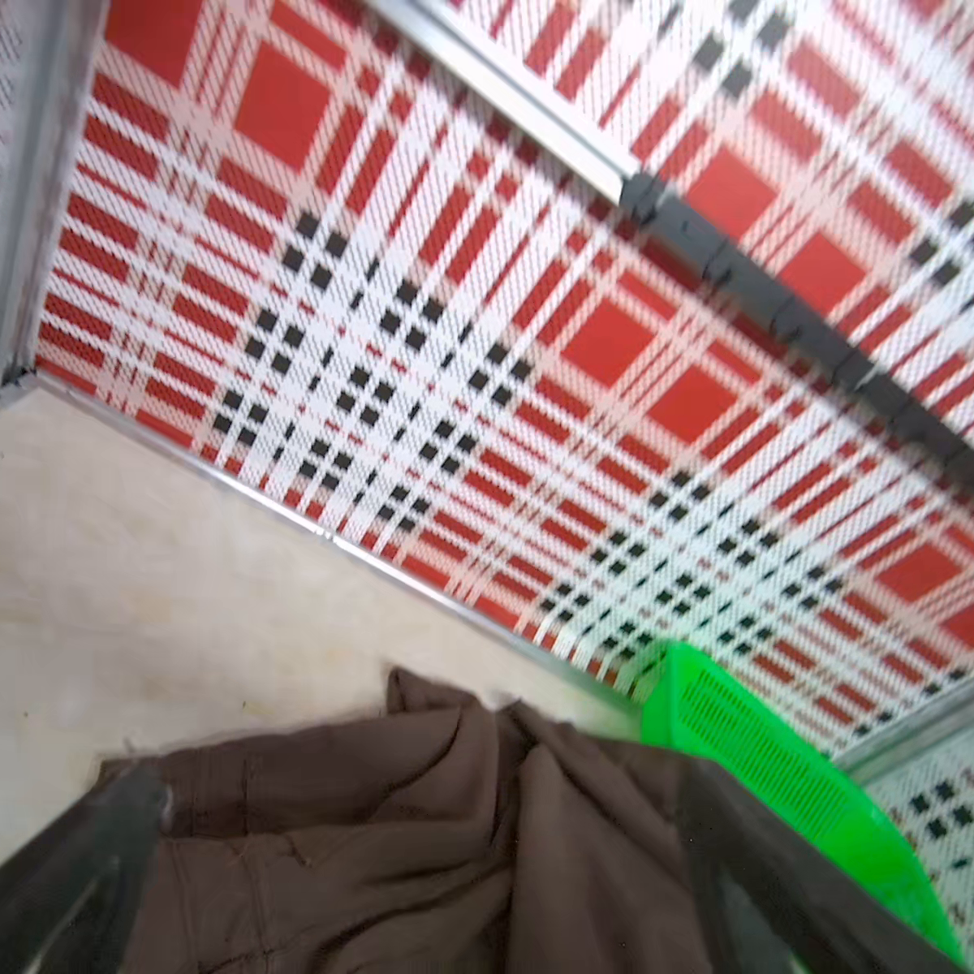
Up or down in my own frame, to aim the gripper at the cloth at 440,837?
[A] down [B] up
[A]
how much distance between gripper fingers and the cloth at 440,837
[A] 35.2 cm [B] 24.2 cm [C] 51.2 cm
[A]
